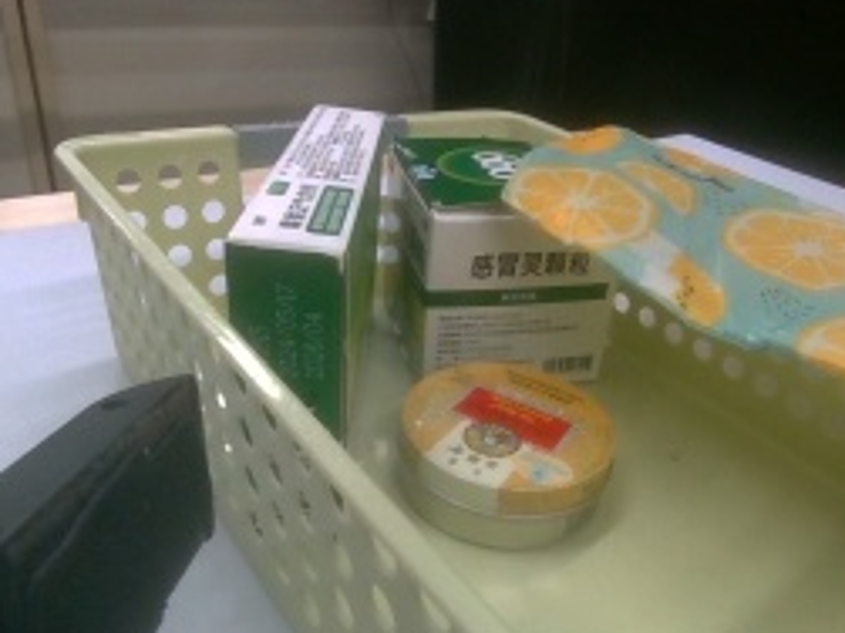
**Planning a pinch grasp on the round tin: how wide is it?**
Approximately 0.064 metres

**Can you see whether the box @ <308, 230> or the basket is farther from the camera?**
The basket

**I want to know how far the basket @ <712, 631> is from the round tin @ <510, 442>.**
Approximately 0.079 metres

